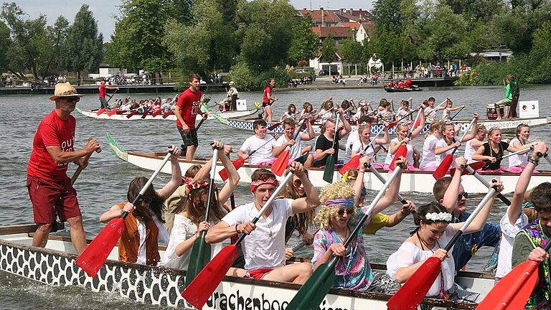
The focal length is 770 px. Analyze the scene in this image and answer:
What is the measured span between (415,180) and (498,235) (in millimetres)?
6609

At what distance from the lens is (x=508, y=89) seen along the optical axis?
25672 mm

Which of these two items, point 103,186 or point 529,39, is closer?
point 103,186

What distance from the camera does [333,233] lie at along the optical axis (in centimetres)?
668

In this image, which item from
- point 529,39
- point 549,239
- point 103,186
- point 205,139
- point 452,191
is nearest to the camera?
point 549,239

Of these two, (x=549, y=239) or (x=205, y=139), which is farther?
(x=205, y=139)

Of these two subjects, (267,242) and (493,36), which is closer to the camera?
(267,242)

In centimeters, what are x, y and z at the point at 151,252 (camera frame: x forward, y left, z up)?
(817, 132, -103)

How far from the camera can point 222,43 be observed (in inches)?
2495

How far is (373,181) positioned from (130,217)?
8.03 meters

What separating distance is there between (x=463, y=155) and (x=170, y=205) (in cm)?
1296

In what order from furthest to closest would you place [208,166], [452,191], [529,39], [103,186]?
[529,39]
[103,186]
[208,166]
[452,191]

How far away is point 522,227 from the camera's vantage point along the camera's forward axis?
6184 mm

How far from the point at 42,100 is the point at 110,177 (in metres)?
50.8

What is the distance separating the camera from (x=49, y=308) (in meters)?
8.79

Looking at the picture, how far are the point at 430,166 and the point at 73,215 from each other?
7792 millimetres

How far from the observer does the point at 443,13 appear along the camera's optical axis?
70938mm

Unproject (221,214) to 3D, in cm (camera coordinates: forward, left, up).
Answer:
(773, 54, -60)

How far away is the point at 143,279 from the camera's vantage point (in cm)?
807

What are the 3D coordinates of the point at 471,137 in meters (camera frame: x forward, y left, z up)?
(15.19, -3.85, 0.35)

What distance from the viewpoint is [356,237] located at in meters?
6.74

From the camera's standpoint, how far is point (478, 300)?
7.15m

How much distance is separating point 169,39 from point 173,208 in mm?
57169
